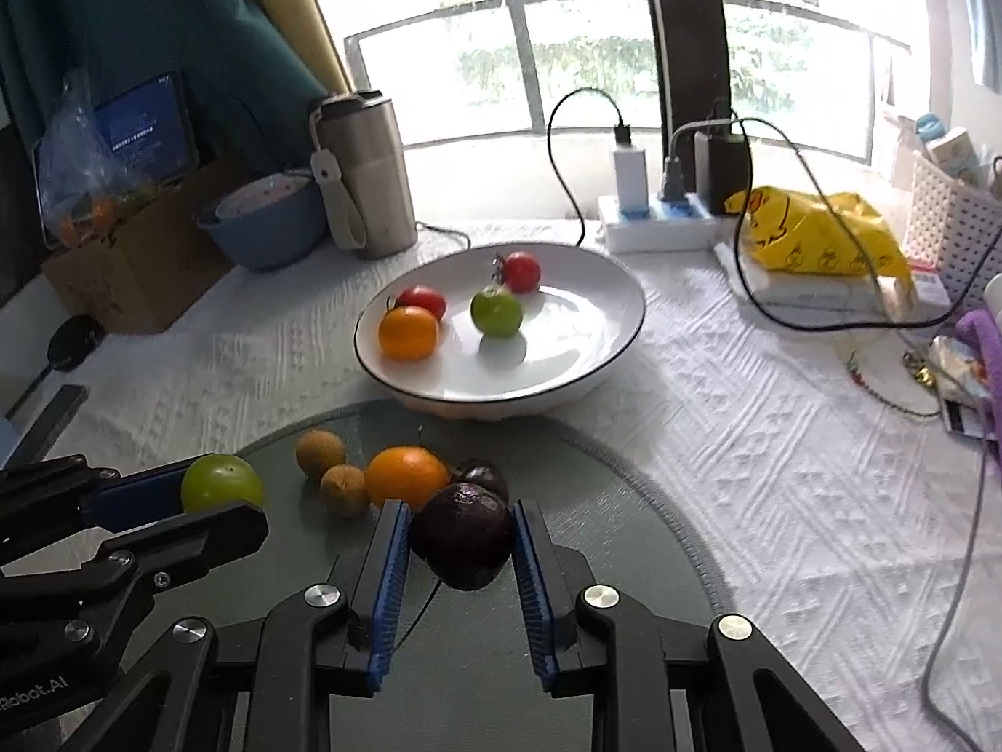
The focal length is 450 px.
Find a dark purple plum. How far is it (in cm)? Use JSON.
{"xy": [463, 535], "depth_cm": 10.8}
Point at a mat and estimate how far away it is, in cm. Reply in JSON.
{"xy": [618, 544], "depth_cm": 16.8}
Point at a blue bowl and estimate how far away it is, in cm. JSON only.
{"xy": [269, 224], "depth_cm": 40.3}
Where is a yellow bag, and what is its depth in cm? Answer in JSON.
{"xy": [822, 231], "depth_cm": 20.8}
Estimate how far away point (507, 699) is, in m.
0.13
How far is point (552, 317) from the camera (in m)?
0.28
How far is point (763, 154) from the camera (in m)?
1.27
